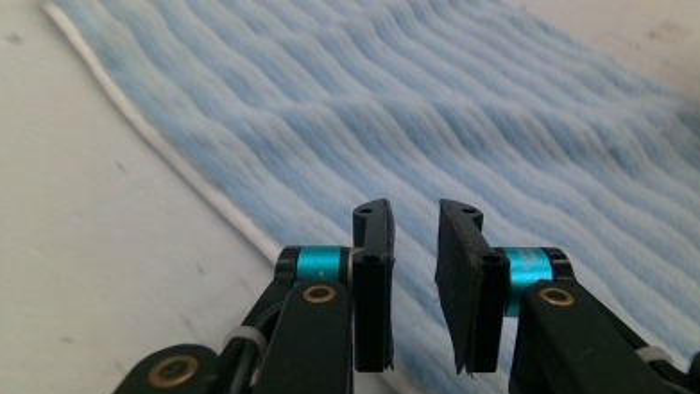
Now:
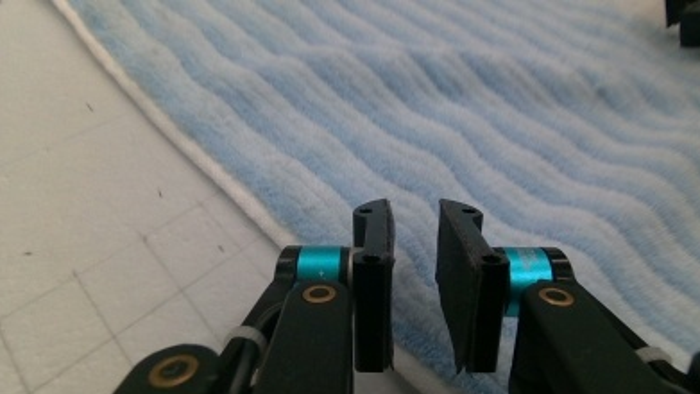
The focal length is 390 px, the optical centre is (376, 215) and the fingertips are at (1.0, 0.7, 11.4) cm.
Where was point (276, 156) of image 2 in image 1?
[307, 213]
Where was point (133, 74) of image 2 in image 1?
[152, 120]
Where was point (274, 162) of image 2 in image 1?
[305, 218]
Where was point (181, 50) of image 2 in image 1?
[203, 97]
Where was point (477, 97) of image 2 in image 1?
[498, 153]
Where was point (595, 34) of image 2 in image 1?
[602, 88]
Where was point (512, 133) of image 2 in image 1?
[532, 189]
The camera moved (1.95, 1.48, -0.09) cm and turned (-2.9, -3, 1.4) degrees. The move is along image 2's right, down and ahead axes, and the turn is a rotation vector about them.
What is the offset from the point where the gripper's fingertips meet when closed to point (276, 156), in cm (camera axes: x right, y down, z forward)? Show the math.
In image 1: (307, 213)
Lens distortion: small
Without the rotation = (307, 213) rotated by (2.9, 3, -1.4) degrees = (328, 195)
Shift in x = 328 - 276 = 52 px
Pixels from centre = 328 - 376 = -48 px
Depth = (focal length * move right - pixels from centre * move ahead) / shift = (390 * 1.95 - (-48) * (-0.09)) / 52 = (760.5 - 4.32) / 52 = 756.18 / 52 = 14.5 cm
Right of the camera = (x - centre x) * depth / focal length = (276 - 376) * 14.5 / 390 = -3.7 cm
Down from the camera = (y - centre y) * depth / focal length = (156 - 215) * 14.5 / 390 = -2.2 cm
From the fingertips = (right, down, depth) - fingertips = (-3.7, -2.2, 14.5) - (1.0, 0.7, 11.4) = (-4.7, -2.9, 3.1) cm
If I closed now, would that point be between the fingertips? no
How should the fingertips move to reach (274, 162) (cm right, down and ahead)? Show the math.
In image 1: (305, 218)
Lens distortion: small
Without the rotation = (305, 218) rotated by (2.9, 3, -1.4) degrees = (326, 200)
Shift in x = 326 - 274 = 52 px
Pixels from centre = 326 - 376 = -50 px
Depth = (focal length * move right - pixels from centre * move ahead) / shift = (390 * 1.95 - (-50) * (-0.09)) / 52 = (760.5 - 4.5) / 52 = 756 / 52 = 14.5 cm
Right of the camera = (x - centre x) * depth / focal length = (274 - 376) * 14.5 / 390 = -3.8 cm
Down from the camera = (y - centre y) * depth / focal length = (162 - 215) * 14.5 / 390 = -2.0 cm
From the fingertips = (right, down, depth) - fingertips = (-3.8, -2.0, 14.5) - (1.0, 0.7, 11.4) = (-4.8, -2.7, 3.1) cm
If I closed now, would that point be between the fingertips? no
